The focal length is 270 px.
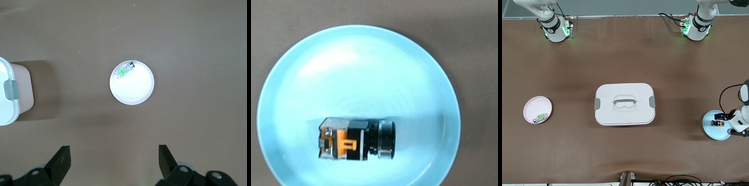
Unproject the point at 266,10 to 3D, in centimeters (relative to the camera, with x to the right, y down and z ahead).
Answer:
(-9.8, -7.3, 25.4)

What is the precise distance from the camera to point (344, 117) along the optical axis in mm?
261

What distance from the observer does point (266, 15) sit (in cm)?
25.4

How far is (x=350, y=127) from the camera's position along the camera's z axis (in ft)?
0.760

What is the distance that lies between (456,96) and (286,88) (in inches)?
6.23

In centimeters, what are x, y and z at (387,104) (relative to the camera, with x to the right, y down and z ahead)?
(1.2, 1.1, 25.6)

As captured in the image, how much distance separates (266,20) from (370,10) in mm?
95

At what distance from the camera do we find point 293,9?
25.2cm

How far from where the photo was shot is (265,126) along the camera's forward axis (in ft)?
0.836

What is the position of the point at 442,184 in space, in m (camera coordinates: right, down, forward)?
(0.070, 0.093, 0.272)

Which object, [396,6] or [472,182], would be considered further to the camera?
[472,182]

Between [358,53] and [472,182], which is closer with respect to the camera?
[358,53]

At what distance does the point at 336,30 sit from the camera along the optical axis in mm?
235

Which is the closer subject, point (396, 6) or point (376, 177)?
point (396, 6)

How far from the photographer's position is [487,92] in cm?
25.4

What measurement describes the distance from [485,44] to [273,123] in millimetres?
209

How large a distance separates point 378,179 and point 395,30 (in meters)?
0.145

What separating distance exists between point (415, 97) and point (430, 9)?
0.079 metres

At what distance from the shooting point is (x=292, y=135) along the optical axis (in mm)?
264

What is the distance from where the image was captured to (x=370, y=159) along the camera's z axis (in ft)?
0.874

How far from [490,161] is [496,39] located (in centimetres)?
11.9
